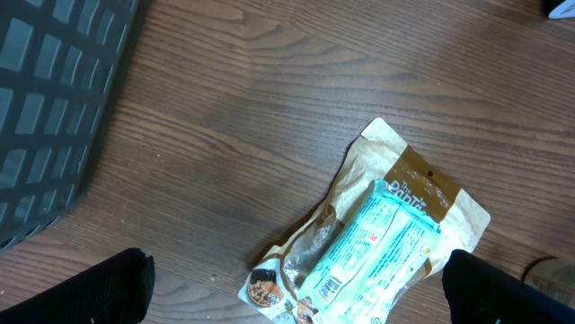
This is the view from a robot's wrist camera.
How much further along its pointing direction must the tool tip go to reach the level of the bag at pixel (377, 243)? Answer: 12.6 centimetres
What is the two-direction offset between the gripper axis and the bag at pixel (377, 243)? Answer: right 7.8 centimetres; down 10.2 centimetres
